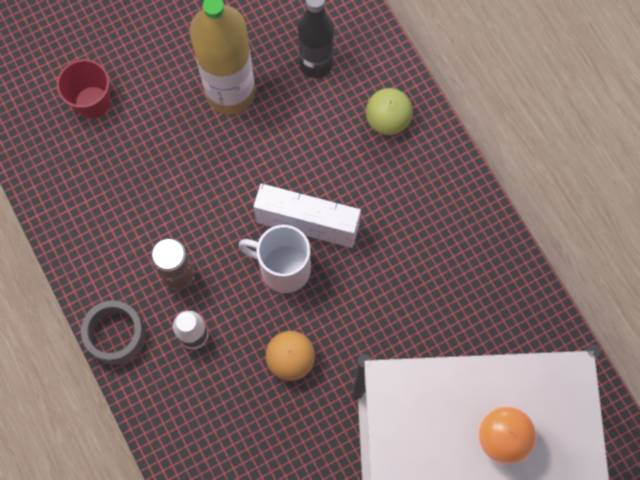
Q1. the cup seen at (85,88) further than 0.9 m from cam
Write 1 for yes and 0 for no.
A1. 1

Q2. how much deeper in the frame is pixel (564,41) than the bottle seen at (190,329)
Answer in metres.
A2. 1.12

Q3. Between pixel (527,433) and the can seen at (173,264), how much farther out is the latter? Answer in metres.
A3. 0.31

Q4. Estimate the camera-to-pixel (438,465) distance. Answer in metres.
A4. 1.43

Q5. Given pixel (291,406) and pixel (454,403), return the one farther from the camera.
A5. pixel (291,406)

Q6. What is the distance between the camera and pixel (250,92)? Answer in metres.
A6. 1.87

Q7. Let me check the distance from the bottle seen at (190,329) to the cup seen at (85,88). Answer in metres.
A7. 0.51

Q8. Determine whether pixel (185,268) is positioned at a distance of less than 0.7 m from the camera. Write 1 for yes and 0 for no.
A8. 0

